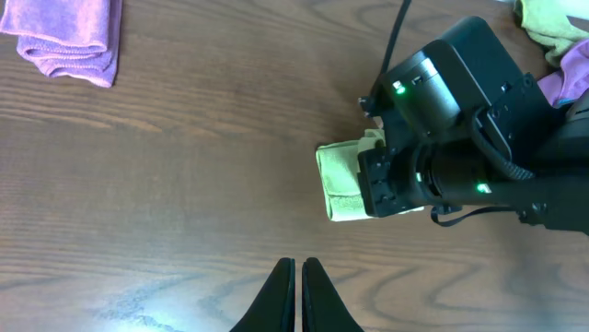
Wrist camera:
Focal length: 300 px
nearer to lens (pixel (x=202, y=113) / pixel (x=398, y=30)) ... Pixel (x=202, y=113)
